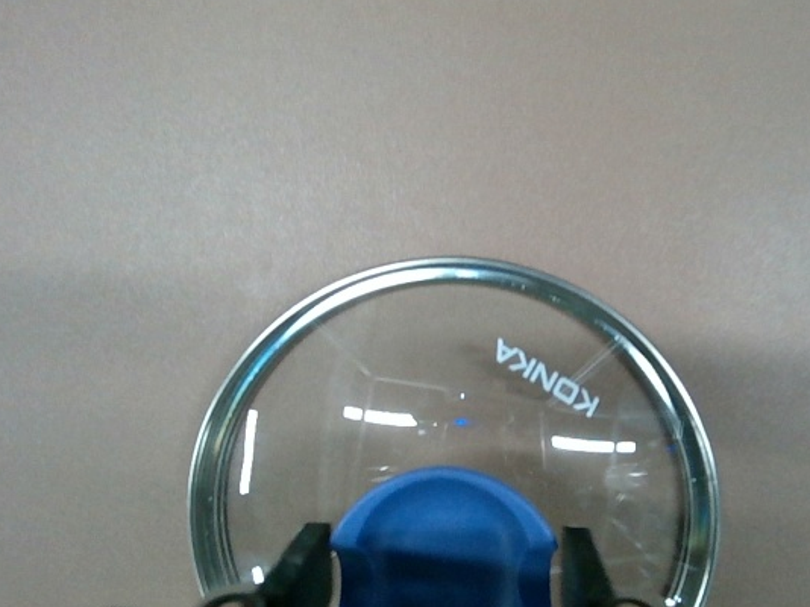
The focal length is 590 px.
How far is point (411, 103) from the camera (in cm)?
18.6
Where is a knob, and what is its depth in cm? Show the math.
Location: (443, 600)
Endpoints: (340, 586), (549, 586)
Span in the image = 549 - 340 = 209 px
Actual span ≈ 5.2 cm
Distance = focal length × actual span / span in the image = 590 × 5.2 / 209 = 14.7 cm
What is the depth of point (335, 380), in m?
0.192
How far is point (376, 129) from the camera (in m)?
0.186
